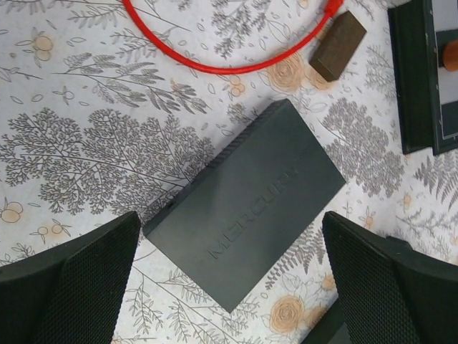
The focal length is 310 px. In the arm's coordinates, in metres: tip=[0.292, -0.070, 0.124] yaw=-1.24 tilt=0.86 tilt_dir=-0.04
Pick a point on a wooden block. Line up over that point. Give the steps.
Wooden block: pixel (339, 43)
Where the gripper would land: (185, 189)
Error right in the picture ≈ 0.145 m
Error up in the picture ≈ 0.129 m
Picture right, in the arm's axes = (cos(yaw), sin(yaw)) = (cos(-1.24), sin(-1.24)) = (0.325, -0.946)
Picture up, in the arm's axes = (-sin(yaw), cos(yaw)) = (0.946, 0.325)
Move = error right * picture right + error up * picture up = 0.145 * (0.325, -0.946) + 0.129 * (0.946, 0.325) = (0.169, -0.095) m
Goal = tip + move = (0.292, -0.070) + (0.169, -0.095) = (0.461, -0.165) m
Length of the move = sqrt(0.169^2 + (-0.095)^2) = 0.194 m
Lined up to begin with (within 0.02 m)? 0.194 >= 0.02, so no
